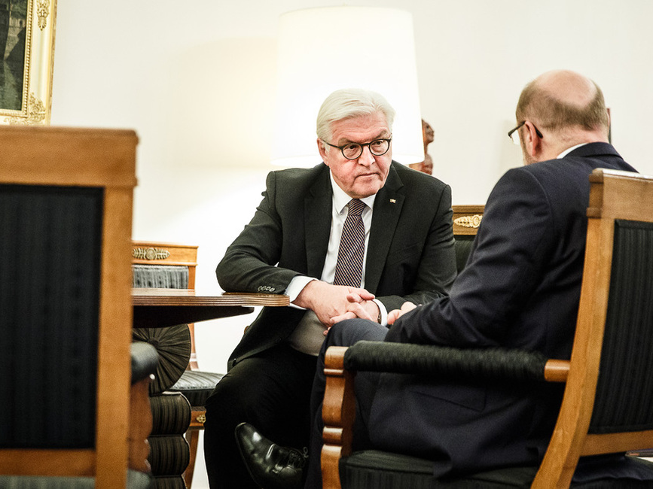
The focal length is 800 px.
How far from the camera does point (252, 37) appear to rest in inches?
184

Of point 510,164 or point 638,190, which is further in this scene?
point 510,164

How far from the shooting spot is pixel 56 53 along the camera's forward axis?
4341 mm

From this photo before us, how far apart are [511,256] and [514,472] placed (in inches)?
18.1

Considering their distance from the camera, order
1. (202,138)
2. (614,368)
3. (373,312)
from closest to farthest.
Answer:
(614,368)
(373,312)
(202,138)

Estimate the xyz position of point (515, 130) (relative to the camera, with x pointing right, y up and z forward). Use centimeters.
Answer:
(50, 30, 213)

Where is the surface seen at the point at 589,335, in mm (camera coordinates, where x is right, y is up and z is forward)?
(525, -183, 1596)

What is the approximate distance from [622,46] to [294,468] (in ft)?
13.9

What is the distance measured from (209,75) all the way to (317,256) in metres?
2.16

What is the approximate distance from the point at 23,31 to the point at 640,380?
3.67 m

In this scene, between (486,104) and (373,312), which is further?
(486,104)

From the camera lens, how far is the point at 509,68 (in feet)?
17.0

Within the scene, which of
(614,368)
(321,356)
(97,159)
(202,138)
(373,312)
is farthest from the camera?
(202,138)

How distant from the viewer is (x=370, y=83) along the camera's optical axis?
3.81 m

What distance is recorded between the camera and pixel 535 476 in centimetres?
166

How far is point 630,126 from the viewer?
5.40 m

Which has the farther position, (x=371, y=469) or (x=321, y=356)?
(x=321, y=356)

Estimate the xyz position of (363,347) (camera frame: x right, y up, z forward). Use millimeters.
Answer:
(86, -240, 1859)

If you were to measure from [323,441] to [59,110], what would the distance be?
307 centimetres

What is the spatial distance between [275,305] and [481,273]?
65 cm

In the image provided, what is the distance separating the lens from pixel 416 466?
5.76 ft

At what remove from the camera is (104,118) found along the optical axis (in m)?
4.43

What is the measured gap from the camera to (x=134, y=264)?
3.83 metres
